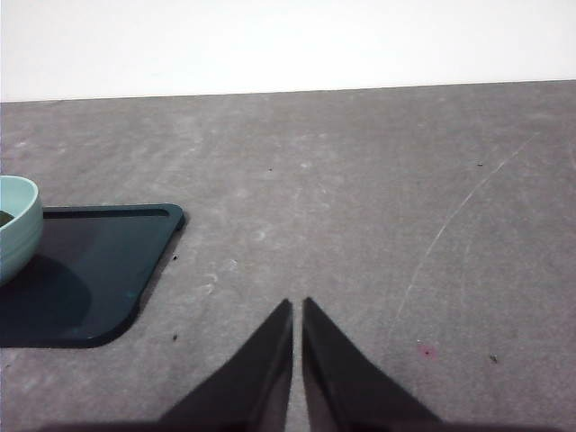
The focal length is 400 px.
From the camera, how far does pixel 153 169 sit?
0.473 metres

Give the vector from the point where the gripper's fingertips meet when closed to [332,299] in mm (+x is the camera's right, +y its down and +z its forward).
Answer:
(25, 29, 159)

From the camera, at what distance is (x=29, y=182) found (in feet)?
1.067

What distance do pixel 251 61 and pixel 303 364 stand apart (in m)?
0.638

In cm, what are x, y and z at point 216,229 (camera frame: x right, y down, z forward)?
(-7.1, 1.3, 36.4)

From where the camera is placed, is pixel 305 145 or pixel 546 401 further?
pixel 305 145

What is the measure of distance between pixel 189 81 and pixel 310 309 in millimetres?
668

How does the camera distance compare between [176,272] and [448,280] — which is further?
[176,272]

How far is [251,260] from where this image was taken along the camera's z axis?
0.323 meters

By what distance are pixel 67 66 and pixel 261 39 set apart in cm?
34.6

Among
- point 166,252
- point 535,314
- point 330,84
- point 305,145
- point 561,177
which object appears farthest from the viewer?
point 330,84

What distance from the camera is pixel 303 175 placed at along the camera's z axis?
43.7 centimetres

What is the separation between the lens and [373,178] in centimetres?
42.1

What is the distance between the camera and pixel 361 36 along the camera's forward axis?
63.6 cm

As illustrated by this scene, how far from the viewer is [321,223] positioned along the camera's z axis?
35.9 centimetres

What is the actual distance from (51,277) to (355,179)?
28.5cm

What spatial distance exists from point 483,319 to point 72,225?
0.352m

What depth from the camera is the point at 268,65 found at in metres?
0.672

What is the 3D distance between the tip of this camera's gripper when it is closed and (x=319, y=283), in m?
0.175

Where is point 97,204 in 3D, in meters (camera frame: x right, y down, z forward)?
(-0.201, -0.010, 0.414)

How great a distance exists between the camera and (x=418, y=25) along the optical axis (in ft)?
2.034

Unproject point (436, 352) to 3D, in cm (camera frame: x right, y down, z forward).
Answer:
(8.4, 8.1, 24.0)

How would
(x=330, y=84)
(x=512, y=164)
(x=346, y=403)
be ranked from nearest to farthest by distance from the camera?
(x=346, y=403)
(x=512, y=164)
(x=330, y=84)

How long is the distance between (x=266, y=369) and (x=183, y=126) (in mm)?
552

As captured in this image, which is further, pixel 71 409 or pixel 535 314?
pixel 535 314

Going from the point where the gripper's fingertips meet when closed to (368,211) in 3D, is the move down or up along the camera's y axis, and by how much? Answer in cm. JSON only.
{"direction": "up", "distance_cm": 3.2}

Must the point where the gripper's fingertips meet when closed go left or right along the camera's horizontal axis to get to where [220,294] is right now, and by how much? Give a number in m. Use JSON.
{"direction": "left", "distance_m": 0.055}
